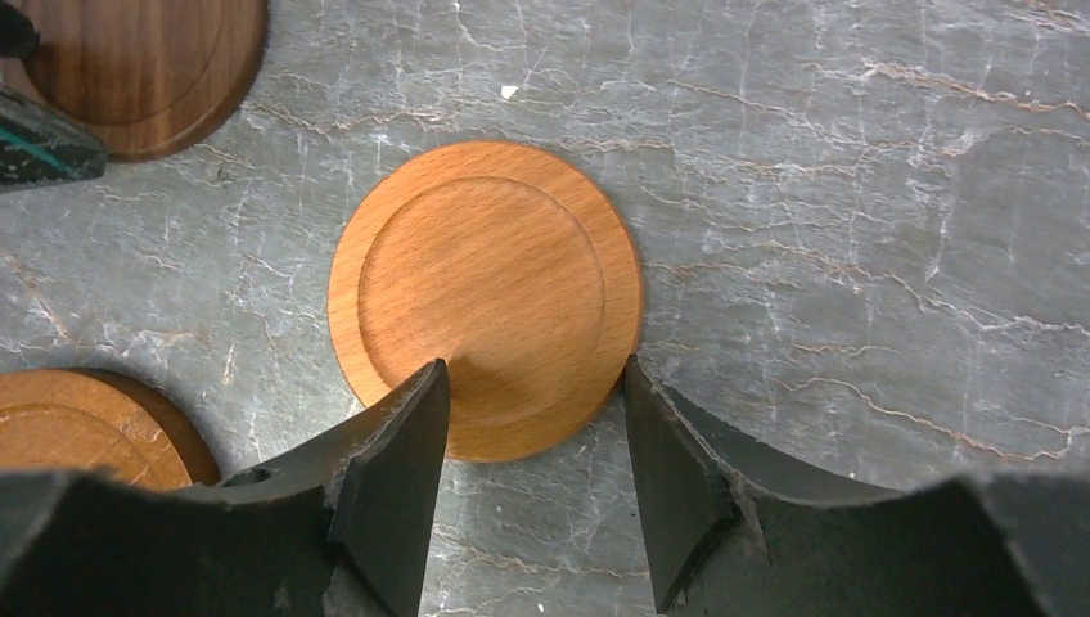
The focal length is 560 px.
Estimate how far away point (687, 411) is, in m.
0.105
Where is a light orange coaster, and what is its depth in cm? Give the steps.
Position in the image: (486, 275)
Opposite edges: (355, 214), (617, 377)
Apparent size = sqrt((617 - 355)^2 + (377 - 214)^2) = 309 px
Real size ≈ 8.8 cm
Depth = focal length * real size / apparent size = 560 * 8.8 / 309 = 15.9 cm
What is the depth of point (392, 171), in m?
0.168
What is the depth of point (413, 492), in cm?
10.6
